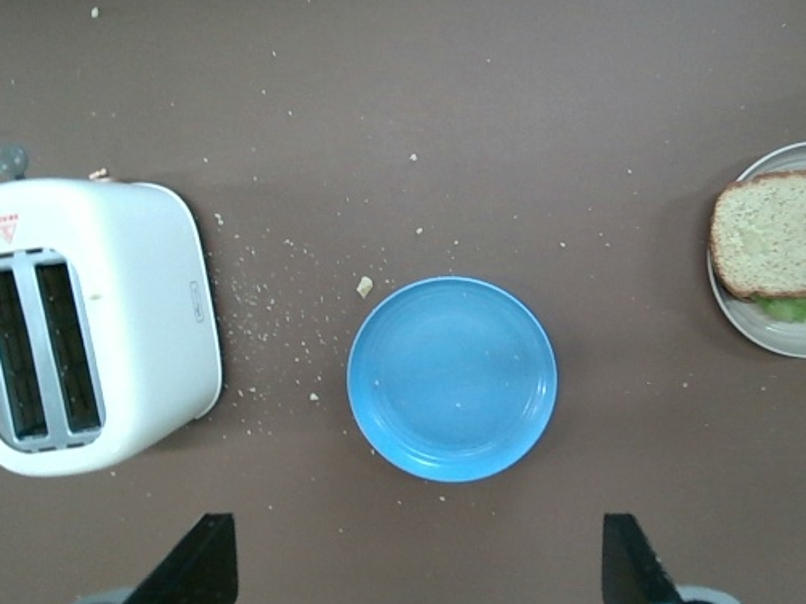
claw tip to the blue plate at (450, 360) distance:
43 centimeters
